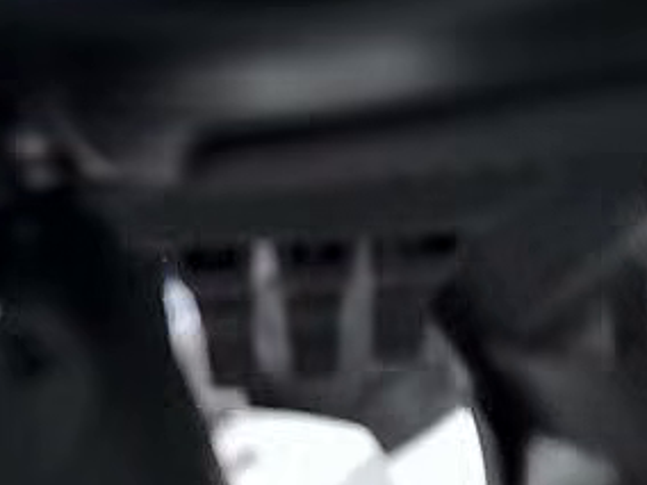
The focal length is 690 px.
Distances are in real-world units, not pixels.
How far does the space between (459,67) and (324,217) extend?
2.3cm

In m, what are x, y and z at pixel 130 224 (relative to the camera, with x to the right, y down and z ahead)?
(-0.020, -0.002, 0.073)

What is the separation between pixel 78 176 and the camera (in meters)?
0.07

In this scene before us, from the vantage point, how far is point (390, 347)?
0.427ft

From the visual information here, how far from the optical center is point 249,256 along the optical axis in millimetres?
108

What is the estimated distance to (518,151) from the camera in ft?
0.21

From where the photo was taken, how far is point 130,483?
0.07m

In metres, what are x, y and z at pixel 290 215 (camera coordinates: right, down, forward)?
(-0.004, -0.003, 0.073)

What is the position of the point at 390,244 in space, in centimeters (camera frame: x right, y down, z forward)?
(1.0, 0.1, 10.1)

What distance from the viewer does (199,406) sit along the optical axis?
87mm

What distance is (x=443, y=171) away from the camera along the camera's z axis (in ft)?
0.22

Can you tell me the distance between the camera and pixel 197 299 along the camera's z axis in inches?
4.57

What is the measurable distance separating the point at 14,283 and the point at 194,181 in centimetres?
2.1

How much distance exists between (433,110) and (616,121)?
0.02 m

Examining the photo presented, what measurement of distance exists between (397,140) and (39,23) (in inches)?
1.13

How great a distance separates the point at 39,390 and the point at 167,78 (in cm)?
3.3

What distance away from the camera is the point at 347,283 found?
0.362 feet
